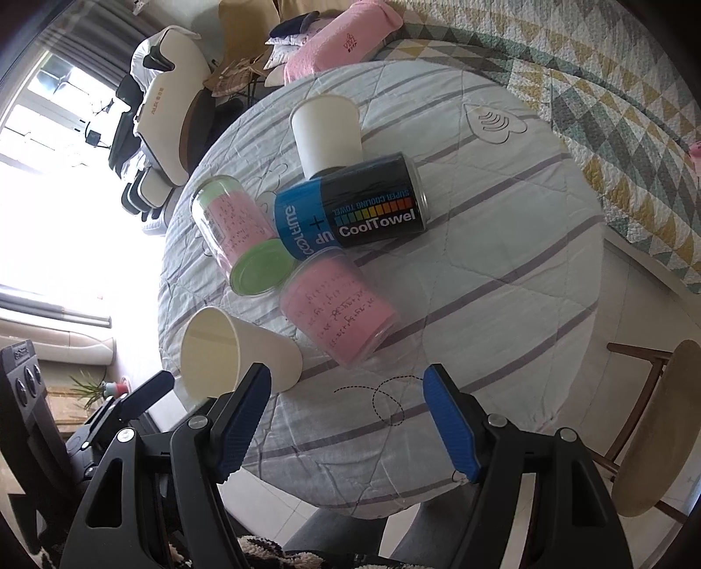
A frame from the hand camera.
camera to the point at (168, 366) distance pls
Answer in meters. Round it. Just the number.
0.31

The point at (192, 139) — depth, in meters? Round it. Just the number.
1.26

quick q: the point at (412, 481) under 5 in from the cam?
No.

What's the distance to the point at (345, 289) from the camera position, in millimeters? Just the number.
172

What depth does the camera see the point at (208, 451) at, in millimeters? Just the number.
64

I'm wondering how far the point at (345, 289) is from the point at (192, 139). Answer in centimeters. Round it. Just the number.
174

